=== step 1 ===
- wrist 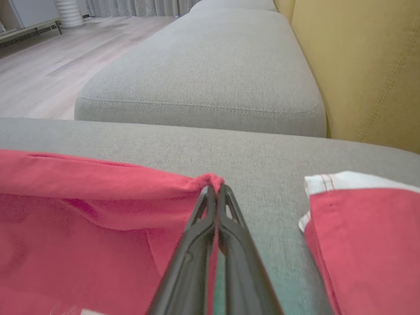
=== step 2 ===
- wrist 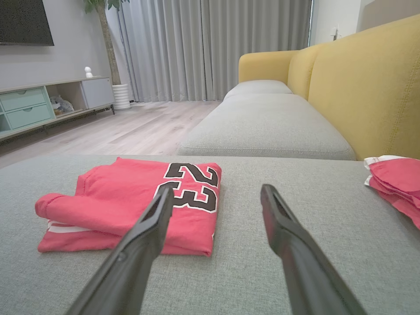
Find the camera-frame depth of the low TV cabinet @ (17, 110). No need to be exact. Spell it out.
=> seventy-two inches
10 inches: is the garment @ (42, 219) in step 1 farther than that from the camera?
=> nope
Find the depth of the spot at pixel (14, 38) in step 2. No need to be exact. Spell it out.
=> eighty inches
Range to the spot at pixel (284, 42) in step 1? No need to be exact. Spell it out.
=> twenty-seven inches
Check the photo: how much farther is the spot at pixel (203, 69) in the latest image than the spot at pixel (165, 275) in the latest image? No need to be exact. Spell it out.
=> one hundred thirty-five inches
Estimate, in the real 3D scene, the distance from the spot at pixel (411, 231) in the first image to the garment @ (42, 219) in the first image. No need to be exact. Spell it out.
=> nine inches
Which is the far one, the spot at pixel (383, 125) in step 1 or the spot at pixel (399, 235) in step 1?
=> the spot at pixel (383, 125) in step 1
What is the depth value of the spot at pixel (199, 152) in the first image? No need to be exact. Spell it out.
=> ten inches
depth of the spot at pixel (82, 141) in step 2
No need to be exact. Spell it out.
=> seventy-nine inches
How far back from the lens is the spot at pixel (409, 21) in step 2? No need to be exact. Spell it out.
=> twenty inches
